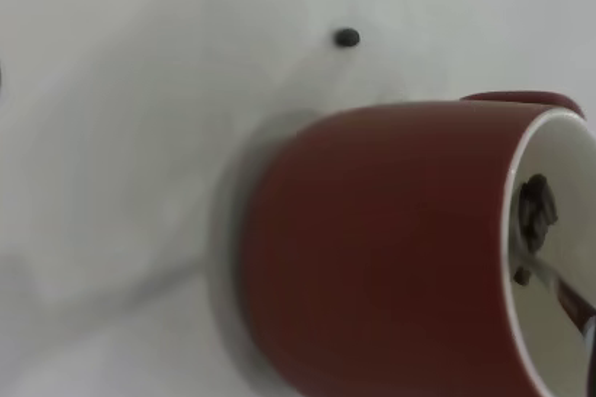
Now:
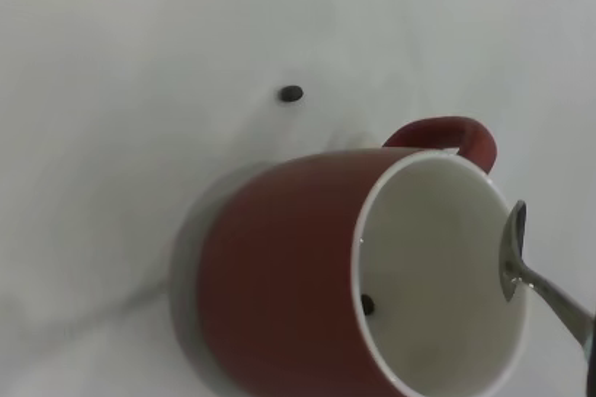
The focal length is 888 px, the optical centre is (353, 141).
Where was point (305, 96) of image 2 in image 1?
[361, 44]
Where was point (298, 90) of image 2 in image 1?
[355, 35]
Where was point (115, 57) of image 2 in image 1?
out of view
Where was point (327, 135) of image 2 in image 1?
[373, 95]
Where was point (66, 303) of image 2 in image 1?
[92, 236]
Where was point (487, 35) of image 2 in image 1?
[517, 25]
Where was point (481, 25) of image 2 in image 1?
[513, 13]
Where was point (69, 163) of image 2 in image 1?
[116, 61]
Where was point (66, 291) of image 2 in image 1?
[94, 221]
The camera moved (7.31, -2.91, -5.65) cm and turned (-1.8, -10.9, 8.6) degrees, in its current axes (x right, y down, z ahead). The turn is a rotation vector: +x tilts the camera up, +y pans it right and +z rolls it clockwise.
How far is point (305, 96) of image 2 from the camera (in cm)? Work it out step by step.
In image 1: (361, 44)
Lens distortion: small
Without the rotation = (361, 44) rotated by (1.8, 10.9, -8.6) degrees = (515, 1)
Parallax in x = 515 − 305 = 210 px
Pixels from centre = 515 − 353 = 162 px
Depth = (focal length × move right − pixels from centre × move ahead) ÷ parallax = (888 × 7.31 − 162 × (-5.65)) ÷ 210 = (6491.28 − (-915.3)) ÷ 210 = 7406.58 ÷ 210 = 35.3 cm
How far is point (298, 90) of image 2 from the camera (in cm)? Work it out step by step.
In image 1: (355, 35)
Lens distortion: small
Without the rotation = (355, 35) rotated by (1.8, 10.9, -8.6) degrees = (507, -7)
Parallax in x = 507 − 298 = 209 px
Pixels from centre = 507 − 353 = 154 px
Depth = (focal length × move right − pixels from centre × move ahead) ÷ parallax = (888 × 7.31 − 154 × (-5.65)) ÷ 209 = (6491.28 − (-870.1)) ÷ 209 = 7361.38 ÷ 209 = 35.2 cm
